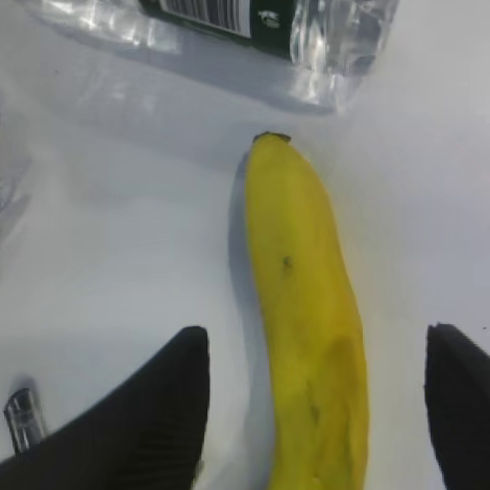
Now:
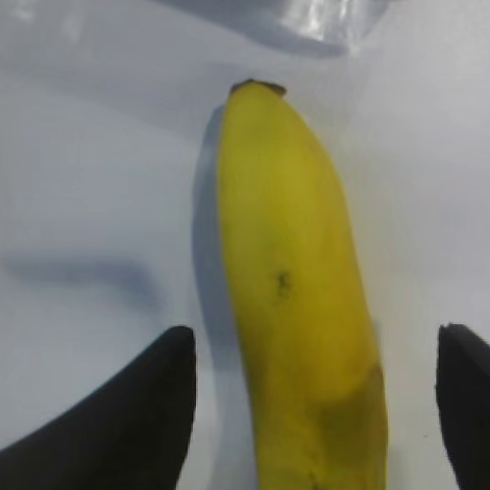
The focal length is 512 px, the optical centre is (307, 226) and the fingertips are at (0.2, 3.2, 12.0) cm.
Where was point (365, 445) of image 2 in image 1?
[347, 379]
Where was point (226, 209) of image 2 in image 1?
[250, 216]
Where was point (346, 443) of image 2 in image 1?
[333, 376]
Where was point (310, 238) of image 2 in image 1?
[305, 233]
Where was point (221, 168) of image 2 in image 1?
[247, 191]
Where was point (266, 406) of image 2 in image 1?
[277, 351]
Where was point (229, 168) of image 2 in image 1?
[252, 189]
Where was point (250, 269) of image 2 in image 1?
[266, 256]
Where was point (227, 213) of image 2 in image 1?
[251, 219]
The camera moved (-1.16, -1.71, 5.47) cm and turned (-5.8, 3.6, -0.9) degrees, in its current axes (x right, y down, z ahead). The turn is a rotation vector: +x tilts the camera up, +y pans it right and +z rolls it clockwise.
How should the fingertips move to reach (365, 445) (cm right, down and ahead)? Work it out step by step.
In image 1: (347, 379)
Lens distortion: small
With the camera's turn undone = (347, 379) rotated by (5.8, -3.6, 0.9) degrees = (312, 324)
Shift in y = 324 − 445 = -121 px
Pixels from centre = 324 − 226 = 98 px
Depth = (focal length × move down − pixels from centre × move ahead) / shift = (512 × (-1.71) − 98 × 5.47) / (-121) = (-875.52 − 536.06) / (-121) = -1411.58 / (-121) = 11.7 cm
Right of the camera = (x − centre x) × depth / focal length = (365 − 307) × 11.7 / 512 = 1.3 cm
Down from the camera = (y − centre y) × depth / focal length = (445 − 226) × 11.7 / 512 = 5.0 cm
Offset = (right, down, depth) − fingertips = (1.3, 5.0, 11.7) − (0.2, 3.2, 12.0) = (1.1, 1.8, -0.3) cm
If I closed now, would that point be between the fingertips? maybe
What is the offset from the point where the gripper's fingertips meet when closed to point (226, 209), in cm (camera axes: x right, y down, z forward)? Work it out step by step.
In image 1: (250, 216)
Lens distortion: small
With the camera's turn undone = (250, 216) rotated by (5.8, -3.6, 0.9) degrees = (217, 162)
Shift in y = 162 − 209 = -47 px
Pixels from centre = 162 − 226 = -64 px
Depth = (focal length × move down − pixels from centre × move ahead) / shift = (512 × (-1.71) − (-64) × 5.47) / (-47) = (-875.52 − (-350.08)) / (-47) = -525.44 / (-47) = 11.2 cm
Right of the camera = (x − centre x) × depth / focal length = (226 − 307) × 11.2 / 512 = -1.8 cm
Down from the camera = (y − centre y) × depth / focal length = (209 − 226) × 11.2 / 512 = -0.4 cm
Offset = (right, down, depth) − fingertips = (-1.8, -0.4, 11.2) − (0.2, 3.2, 12.0) = (-2.0, -3.6, -0.8) cm
If I closed now, would that point be between the fingertips? no
